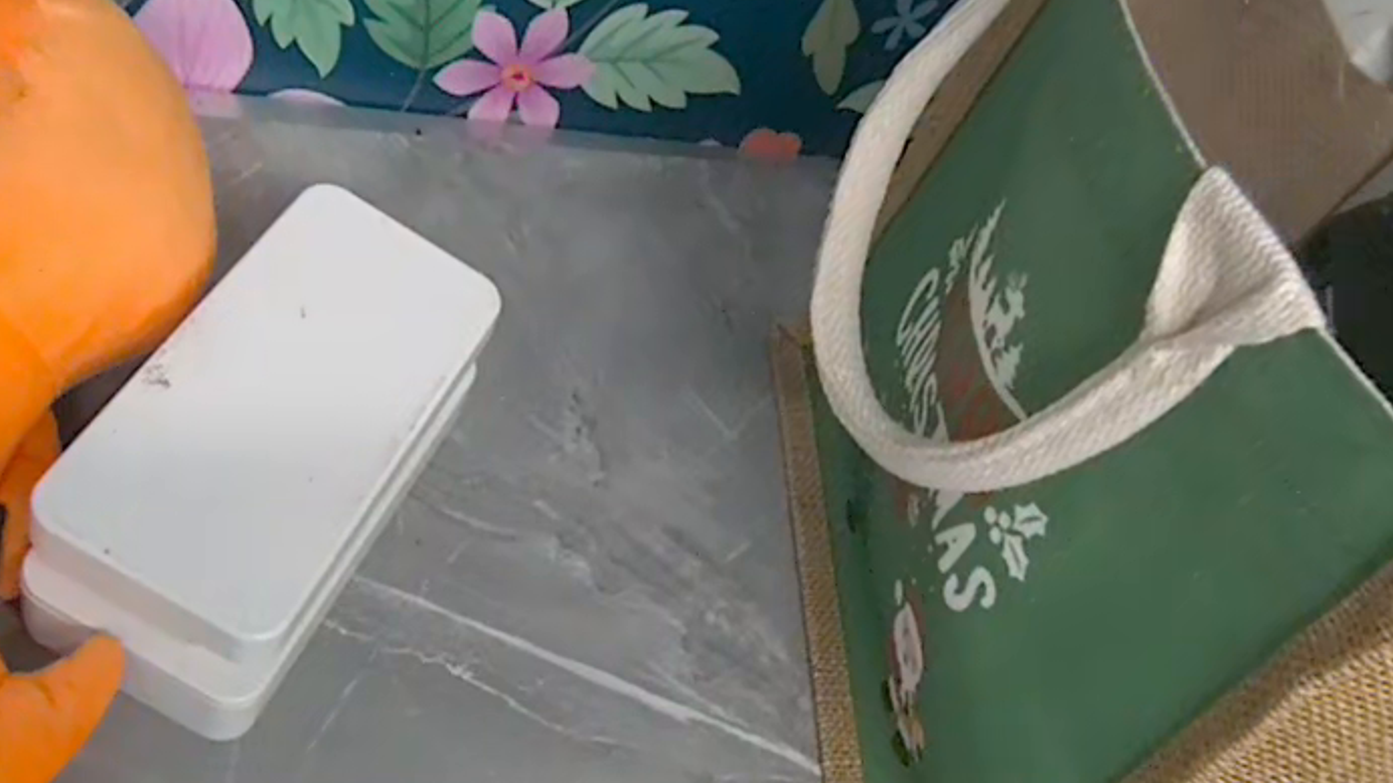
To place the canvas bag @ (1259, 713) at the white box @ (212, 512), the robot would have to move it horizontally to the left in the image.
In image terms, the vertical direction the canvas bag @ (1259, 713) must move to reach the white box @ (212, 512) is up.
